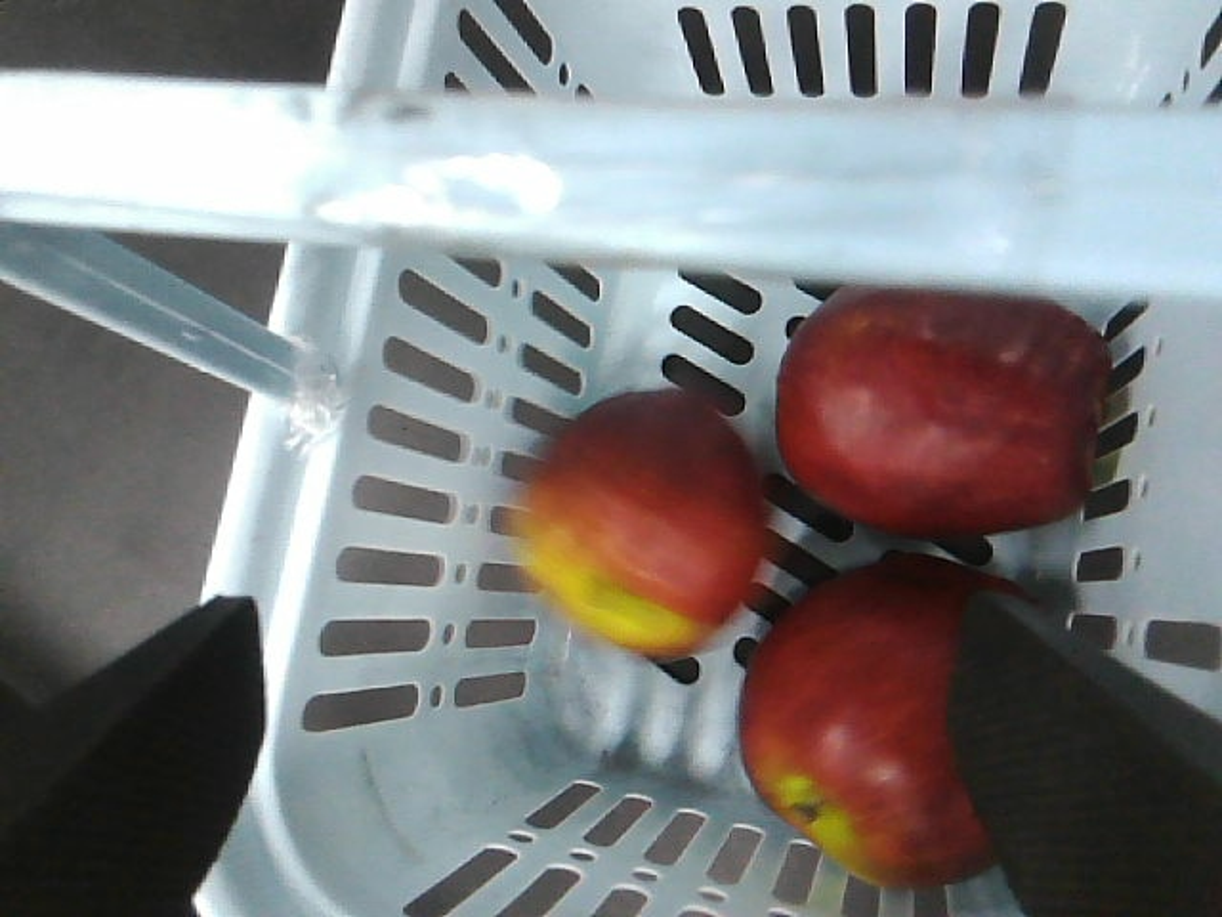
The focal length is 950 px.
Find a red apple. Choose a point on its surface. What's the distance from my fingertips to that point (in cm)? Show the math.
Where the fingertips would meet: pixel (611, 671), depth ≈ 12.0 cm
Red apple: pixel (846, 692), depth ≈ 24.1 cm
Forward = object depth - fingertip depth = 24.1 - 12.0 = 12.1 cm
Right of the fingertips ≈ 5.9 cm
Down from the fingertips ≈ 3.5 cm
Straight-line distance = sqrt(forward^2 + right^2 + down^2) = sqrt(12.1^2 + 5.9^2 + 3.5^2) = 13.9 cm
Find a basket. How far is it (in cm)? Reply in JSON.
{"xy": [478, 763], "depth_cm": 26.9}
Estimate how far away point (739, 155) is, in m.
0.09
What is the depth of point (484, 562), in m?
0.27
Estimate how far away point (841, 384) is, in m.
0.24
